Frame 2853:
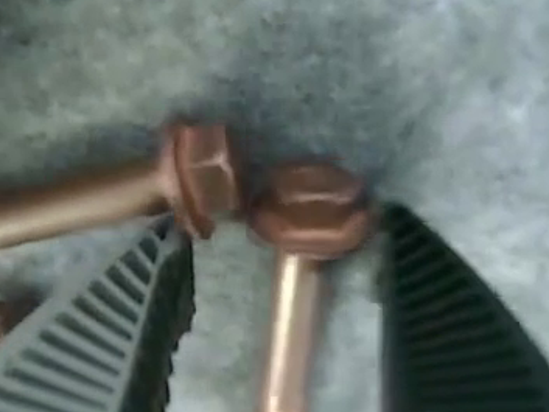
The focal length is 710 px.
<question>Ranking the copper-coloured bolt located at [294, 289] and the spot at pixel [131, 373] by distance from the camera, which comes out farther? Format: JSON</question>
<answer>{"value": "copper-coloured bolt located at [294, 289]"}</answer>
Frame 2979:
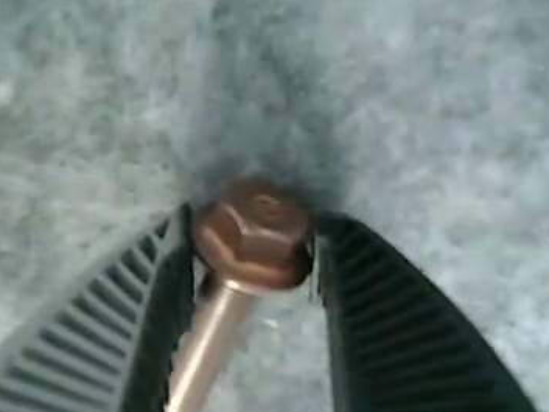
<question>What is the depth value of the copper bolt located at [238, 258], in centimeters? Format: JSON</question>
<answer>{"value_cm": 11.3}</answer>
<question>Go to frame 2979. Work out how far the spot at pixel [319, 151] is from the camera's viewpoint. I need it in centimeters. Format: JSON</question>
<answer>{"value_cm": 12.1}</answer>
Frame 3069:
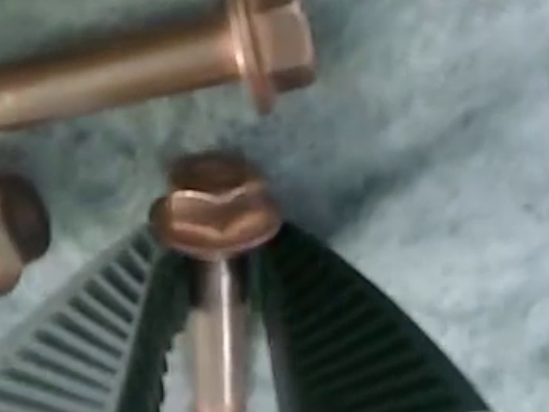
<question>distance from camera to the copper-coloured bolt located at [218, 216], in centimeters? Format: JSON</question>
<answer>{"value_cm": 10.9}</answer>
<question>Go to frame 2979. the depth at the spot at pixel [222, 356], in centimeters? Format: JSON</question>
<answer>{"value_cm": 12.7}</answer>
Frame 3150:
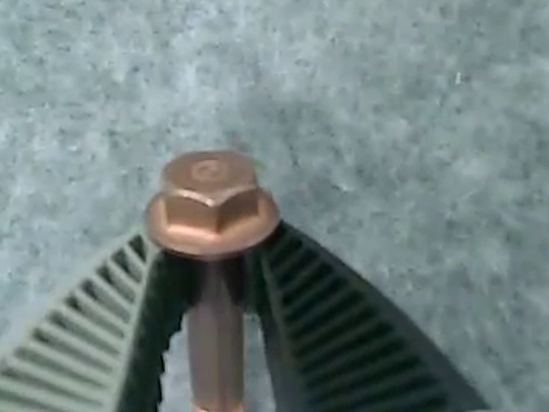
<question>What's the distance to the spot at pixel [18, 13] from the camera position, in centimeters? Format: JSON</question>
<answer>{"value_cm": 15.0}</answer>
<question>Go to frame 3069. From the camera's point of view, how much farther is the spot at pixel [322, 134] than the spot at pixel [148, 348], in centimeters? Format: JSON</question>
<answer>{"value_cm": 2.1}</answer>
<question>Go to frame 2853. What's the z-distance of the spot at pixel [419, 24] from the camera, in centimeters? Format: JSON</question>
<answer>{"value_cm": 11.7}</answer>
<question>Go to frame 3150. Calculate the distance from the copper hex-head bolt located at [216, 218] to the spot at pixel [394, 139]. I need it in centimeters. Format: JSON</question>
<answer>{"value_cm": 6.3}</answer>
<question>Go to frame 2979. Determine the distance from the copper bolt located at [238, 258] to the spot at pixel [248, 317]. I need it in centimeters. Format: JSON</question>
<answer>{"value_cm": 2.7}</answer>
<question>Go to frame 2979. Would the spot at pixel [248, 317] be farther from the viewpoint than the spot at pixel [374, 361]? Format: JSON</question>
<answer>{"value": true}</answer>
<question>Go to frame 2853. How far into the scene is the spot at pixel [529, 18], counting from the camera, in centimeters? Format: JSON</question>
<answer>{"value_cm": 11.6}</answer>
